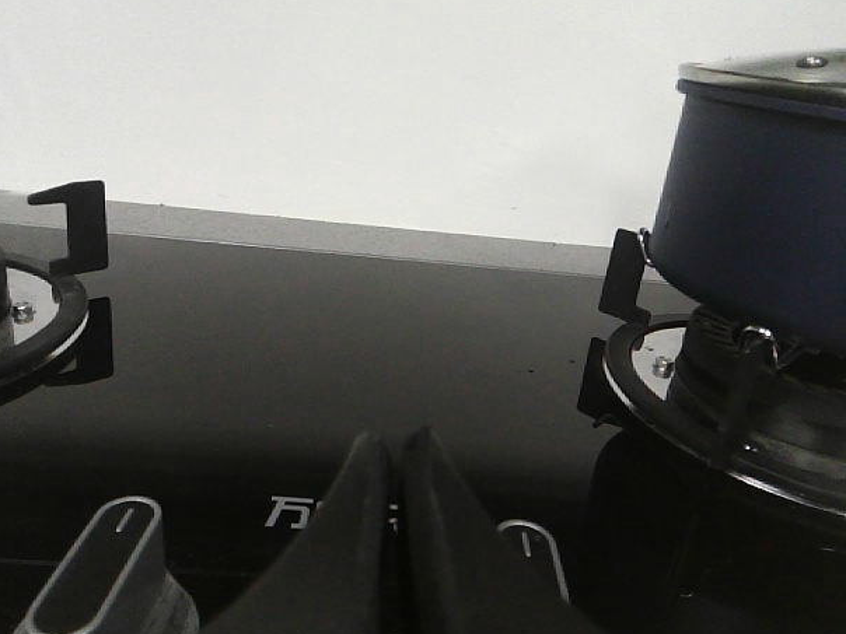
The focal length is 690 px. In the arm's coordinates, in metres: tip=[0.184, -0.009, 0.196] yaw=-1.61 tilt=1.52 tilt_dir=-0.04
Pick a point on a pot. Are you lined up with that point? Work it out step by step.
Pot: pixel (762, 206)
Spot straight below the gripper: below the image
Gap right in the image ≈ 0.130 m
Gap up in the image ≈ 0.145 m
Image right, in the arm's axes = (cos(yaw), sin(yaw)) = (cos(-1.61), sin(-1.61)) = (-0.039, -0.999)
Image up, in the arm's axes = (-sin(yaw), cos(yaw)) = (0.999, -0.039)
Move = gap right × image right + gap up × image up = 0.130 × (-0.039, -0.999) + 0.145 × (0.999, -0.039) = (0.140, -0.136) m
Target = tip + move = (0.184, -0.009) + (0.140, -0.136) = (0.324, -0.145) m
Distance to move = √(0.140² + (-0.136)²) = 0.195 m
Lined up (within 0.02 m)? 0.195 ≥ 0.02, so no
